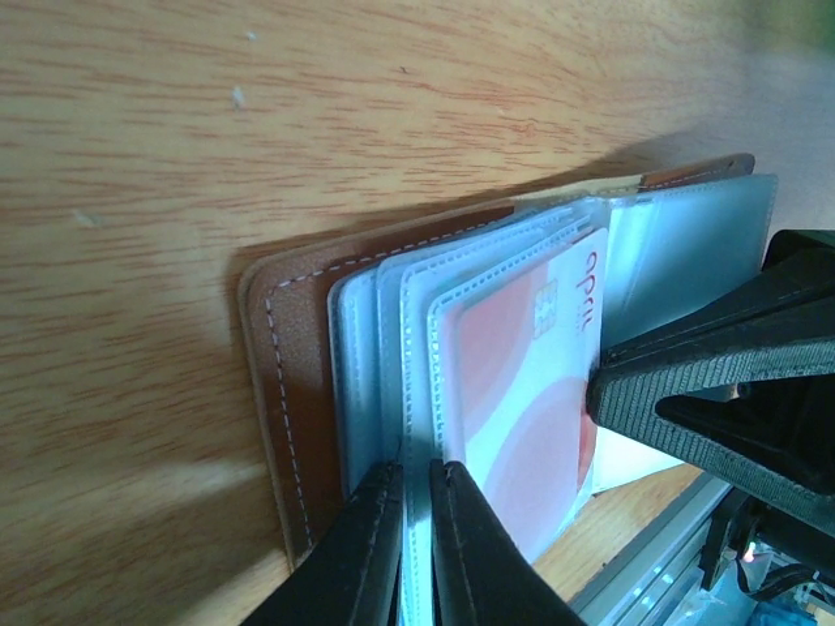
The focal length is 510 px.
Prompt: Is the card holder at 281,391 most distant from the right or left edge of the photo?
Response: right

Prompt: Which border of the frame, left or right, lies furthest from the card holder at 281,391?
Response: right

